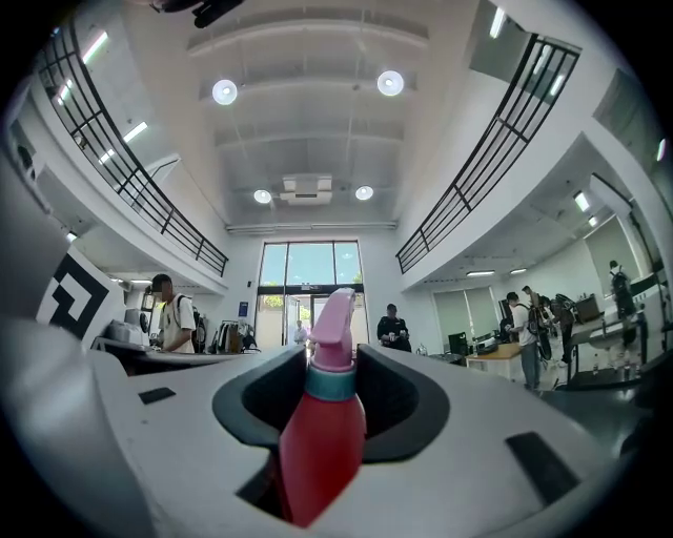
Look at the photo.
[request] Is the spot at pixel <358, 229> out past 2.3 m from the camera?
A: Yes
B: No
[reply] A
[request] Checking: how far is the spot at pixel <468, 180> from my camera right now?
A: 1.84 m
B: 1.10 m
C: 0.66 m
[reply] A
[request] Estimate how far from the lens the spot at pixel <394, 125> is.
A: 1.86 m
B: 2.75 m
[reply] B
